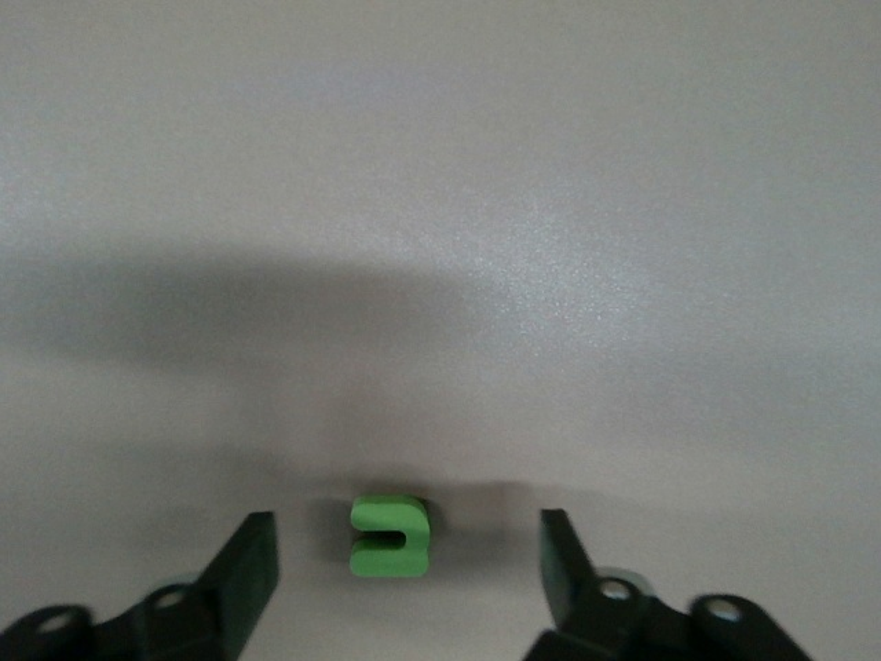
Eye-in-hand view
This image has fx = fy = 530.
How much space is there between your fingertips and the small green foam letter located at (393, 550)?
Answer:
Distance is 0.8cm.
